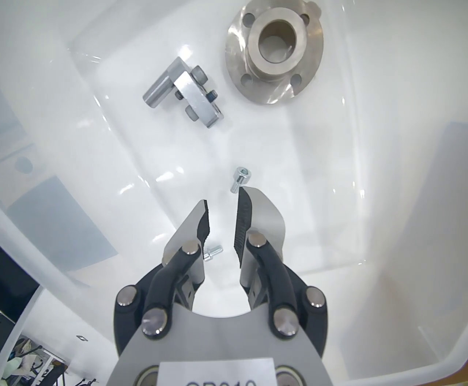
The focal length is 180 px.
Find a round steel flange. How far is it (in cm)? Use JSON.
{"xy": [267, 78], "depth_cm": 10.1}
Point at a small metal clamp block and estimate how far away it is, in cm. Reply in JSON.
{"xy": [177, 76], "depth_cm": 9.9}
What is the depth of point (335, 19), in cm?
9.5
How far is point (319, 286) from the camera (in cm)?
20.2
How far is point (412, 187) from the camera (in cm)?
13.6
